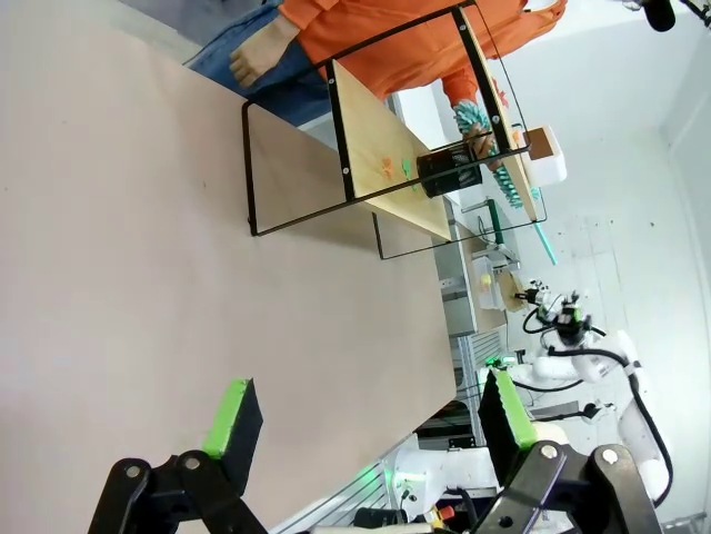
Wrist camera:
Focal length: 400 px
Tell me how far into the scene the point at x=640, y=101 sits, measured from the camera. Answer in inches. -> About 83 inches
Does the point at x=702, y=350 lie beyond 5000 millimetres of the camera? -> No
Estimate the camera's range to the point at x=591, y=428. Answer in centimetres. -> About 250 centimetres
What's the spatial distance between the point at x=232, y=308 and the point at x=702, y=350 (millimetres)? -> About 3145 millimetres
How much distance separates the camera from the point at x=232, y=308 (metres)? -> About 0.46 metres
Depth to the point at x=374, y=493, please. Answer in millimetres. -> About 805 millimetres
